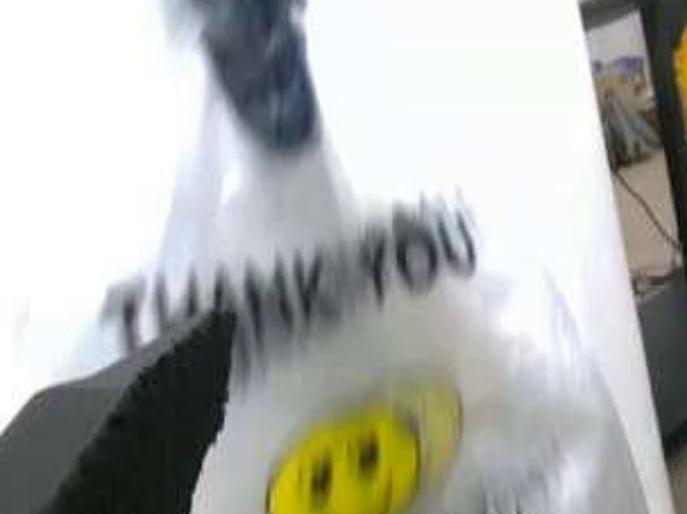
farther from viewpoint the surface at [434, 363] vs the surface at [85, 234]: surface at [434, 363]
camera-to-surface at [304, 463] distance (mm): 390
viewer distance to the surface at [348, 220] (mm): 433
